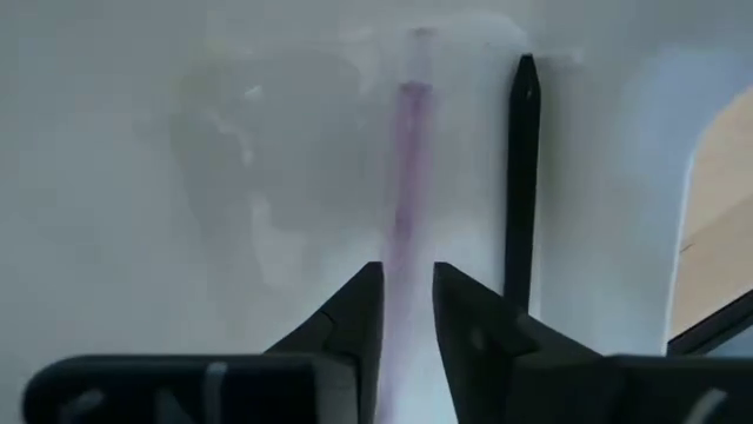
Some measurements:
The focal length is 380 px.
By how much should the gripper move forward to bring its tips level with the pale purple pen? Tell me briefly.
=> Approximately 1.4 inches.
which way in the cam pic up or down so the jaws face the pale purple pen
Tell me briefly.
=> Up, as the camera sees it.
